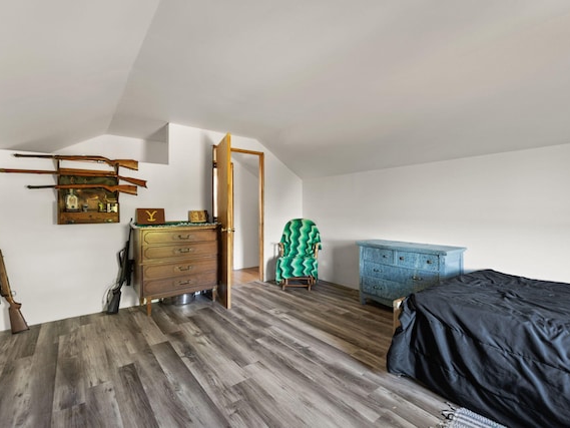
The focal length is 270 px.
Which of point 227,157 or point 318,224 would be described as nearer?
point 227,157

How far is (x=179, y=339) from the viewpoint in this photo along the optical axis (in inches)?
95.9

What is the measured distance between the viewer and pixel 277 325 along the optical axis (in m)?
2.68

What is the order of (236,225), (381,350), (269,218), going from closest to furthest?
(381,350) → (269,218) → (236,225)

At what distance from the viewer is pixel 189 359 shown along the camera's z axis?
6.91 ft

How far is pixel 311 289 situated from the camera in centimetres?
392

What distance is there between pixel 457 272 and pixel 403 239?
0.76m

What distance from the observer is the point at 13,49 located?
127 centimetres

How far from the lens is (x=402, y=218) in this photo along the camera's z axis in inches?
132

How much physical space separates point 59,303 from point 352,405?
3.10m

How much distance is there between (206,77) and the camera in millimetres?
2259

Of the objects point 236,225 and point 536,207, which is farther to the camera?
point 236,225

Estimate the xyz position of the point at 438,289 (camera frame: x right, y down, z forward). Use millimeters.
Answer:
(1157, 565, 1963)

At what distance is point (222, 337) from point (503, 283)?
2437 millimetres

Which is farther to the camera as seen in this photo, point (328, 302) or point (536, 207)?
point (328, 302)

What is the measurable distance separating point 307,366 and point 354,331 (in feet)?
2.43

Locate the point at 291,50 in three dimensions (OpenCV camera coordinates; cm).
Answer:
(5, -112, 183)

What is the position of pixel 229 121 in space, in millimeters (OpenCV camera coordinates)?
(-678, -1149, 3363)

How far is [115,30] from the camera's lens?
1405 mm

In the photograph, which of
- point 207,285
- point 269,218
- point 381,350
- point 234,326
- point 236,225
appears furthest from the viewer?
point 236,225

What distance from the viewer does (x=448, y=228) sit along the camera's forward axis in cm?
291

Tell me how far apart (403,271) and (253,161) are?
3156 millimetres

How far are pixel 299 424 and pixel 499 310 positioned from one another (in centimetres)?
133
